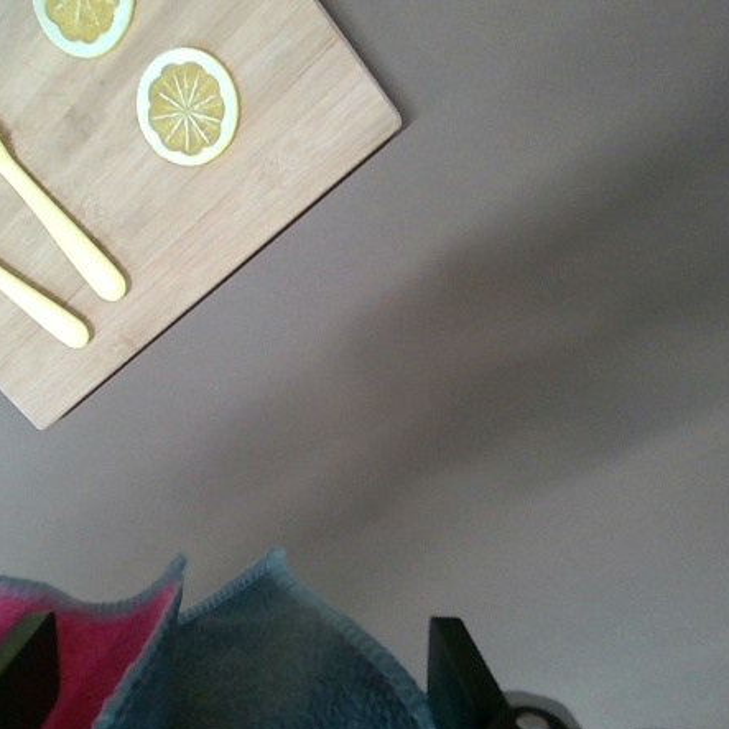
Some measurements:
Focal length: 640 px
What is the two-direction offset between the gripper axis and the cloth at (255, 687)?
Shift 0.1 cm to the right and 2.7 cm down.
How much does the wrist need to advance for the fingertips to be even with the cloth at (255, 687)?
The cloth at (255, 687) is 1.9 cm ahead.
